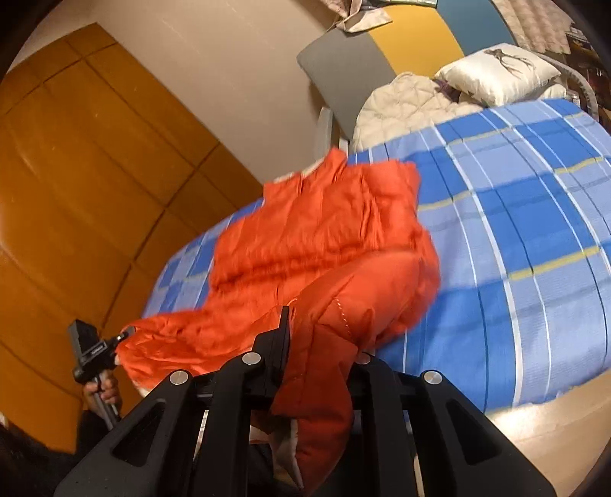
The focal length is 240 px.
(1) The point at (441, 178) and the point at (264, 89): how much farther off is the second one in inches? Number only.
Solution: 35.5
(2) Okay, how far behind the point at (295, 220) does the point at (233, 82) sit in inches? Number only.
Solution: 32.5
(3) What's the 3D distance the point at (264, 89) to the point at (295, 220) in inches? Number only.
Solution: 53.7
